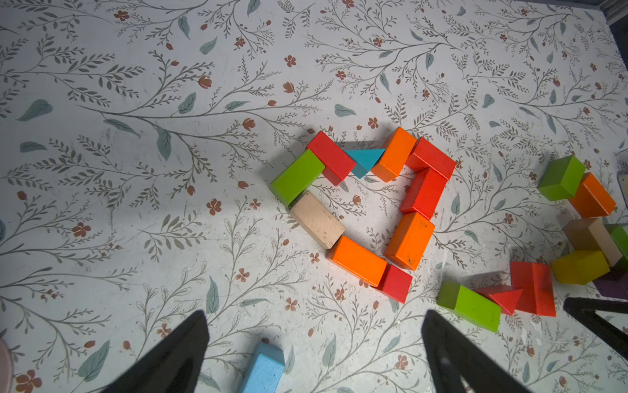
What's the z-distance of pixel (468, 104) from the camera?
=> Looking through the camera, pixel (468, 104) is about 357 mm away.
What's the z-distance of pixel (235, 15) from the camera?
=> Looking through the camera, pixel (235, 15) is about 306 mm away.
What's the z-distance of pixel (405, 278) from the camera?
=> Looking through the camera, pixel (405, 278) is about 248 mm away.
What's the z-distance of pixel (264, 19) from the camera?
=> Looking through the camera, pixel (264, 19) is about 313 mm away.
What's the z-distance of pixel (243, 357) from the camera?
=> Looking through the camera, pixel (243, 357) is about 229 mm away.
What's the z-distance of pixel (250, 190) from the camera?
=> Looking through the camera, pixel (250, 190) is about 263 mm away.
